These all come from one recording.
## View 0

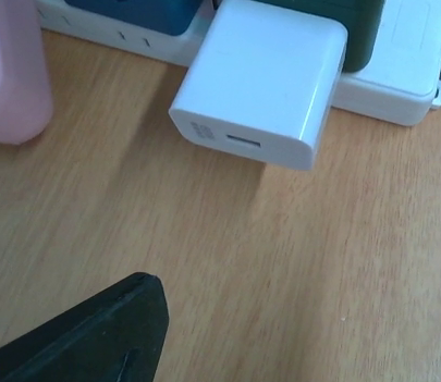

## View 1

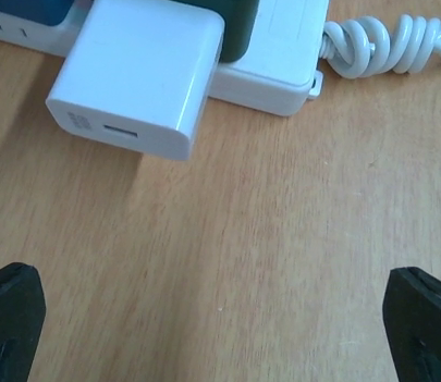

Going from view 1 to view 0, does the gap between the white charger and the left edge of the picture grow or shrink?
Grow

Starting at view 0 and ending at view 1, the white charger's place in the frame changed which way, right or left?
Left

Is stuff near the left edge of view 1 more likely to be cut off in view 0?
No

